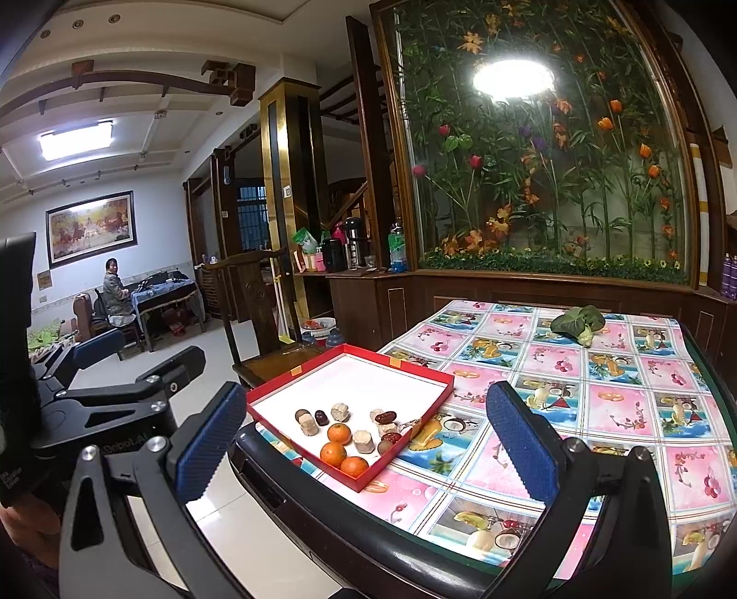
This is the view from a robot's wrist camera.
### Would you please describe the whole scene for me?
The photo shows an indoor room with a table in the foreground, covered by a colourful patterned cloth and holding a shallow box of fruit and other small items. Behind the table is a large framed display of artificial-looking plants and flowers. In the background on the left, a person sits near another table beneath a framed picture.

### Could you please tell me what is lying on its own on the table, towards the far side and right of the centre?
A green leafy vegetable

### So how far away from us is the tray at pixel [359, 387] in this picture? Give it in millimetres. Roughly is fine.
494 mm

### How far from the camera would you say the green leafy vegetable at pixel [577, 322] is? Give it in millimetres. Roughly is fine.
521 mm

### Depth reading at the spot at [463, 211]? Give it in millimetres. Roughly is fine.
1533 mm

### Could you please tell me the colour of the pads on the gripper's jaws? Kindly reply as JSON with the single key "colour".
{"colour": "blue"}

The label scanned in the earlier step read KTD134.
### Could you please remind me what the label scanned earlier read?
KTD134

